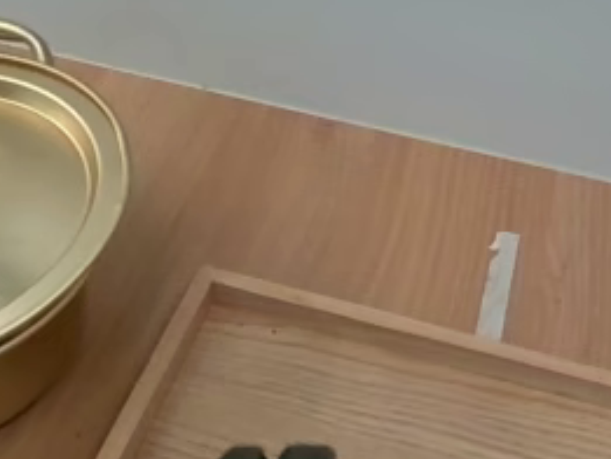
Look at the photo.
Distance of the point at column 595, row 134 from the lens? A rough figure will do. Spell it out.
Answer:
Forty-seven centimetres
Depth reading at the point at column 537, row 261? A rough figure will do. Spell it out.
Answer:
Forty-five centimetres
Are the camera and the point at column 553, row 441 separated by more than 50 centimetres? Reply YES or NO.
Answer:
NO
